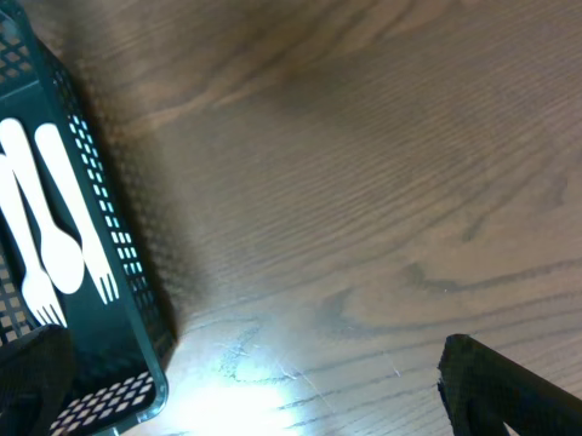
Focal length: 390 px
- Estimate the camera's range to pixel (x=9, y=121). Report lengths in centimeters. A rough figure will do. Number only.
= 31
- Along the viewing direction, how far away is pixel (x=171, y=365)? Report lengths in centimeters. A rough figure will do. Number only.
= 32
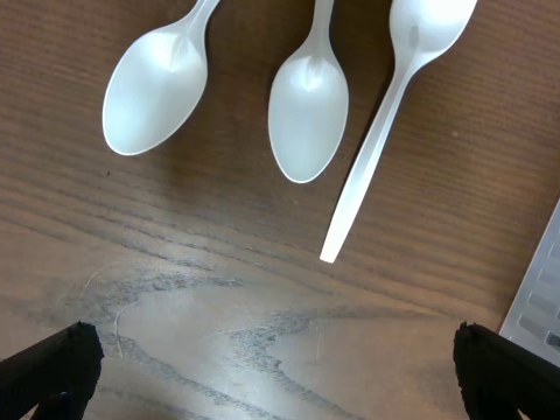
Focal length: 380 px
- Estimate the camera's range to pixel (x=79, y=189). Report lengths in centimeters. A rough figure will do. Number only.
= 18
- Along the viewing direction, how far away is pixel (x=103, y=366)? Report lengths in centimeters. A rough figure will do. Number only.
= 20
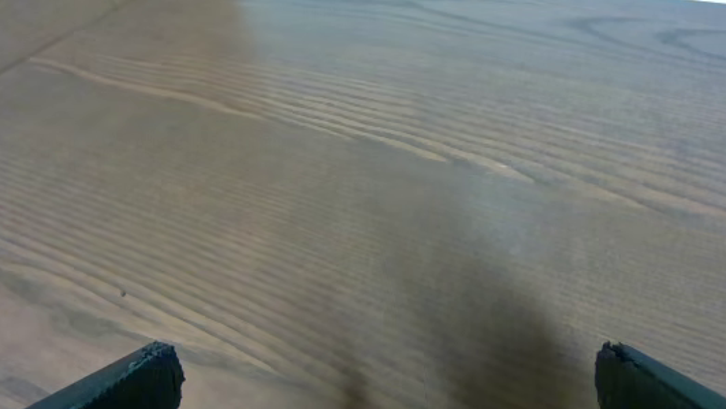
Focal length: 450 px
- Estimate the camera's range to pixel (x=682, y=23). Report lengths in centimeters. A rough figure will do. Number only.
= 44
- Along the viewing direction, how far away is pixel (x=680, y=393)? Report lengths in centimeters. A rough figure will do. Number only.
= 7
